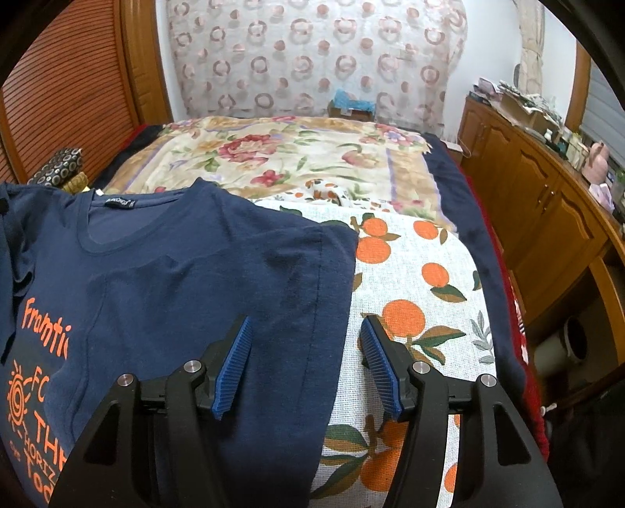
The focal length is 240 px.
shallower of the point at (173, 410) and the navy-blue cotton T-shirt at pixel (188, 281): the point at (173, 410)
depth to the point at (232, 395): 7.7 cm
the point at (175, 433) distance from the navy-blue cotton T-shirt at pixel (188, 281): 10.7 cm
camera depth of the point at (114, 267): 14.7 cm
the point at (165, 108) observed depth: 154.9 cm
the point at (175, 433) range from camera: 4.5 cm
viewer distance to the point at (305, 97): 152.9 cm
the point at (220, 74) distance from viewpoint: 141.0 cm
